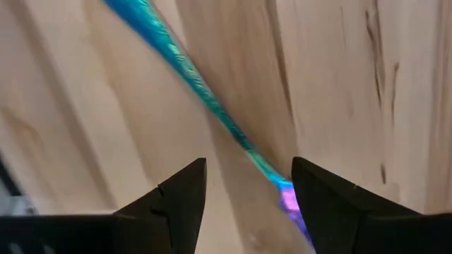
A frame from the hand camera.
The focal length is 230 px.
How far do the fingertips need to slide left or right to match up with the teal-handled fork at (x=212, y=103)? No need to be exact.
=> Left 2 cm.
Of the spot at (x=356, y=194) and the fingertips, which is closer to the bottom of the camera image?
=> The spot at (x=356, y=194).
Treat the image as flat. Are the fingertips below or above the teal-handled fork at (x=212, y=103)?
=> Below.
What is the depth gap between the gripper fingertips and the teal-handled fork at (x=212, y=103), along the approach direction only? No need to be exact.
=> About 2 cm.
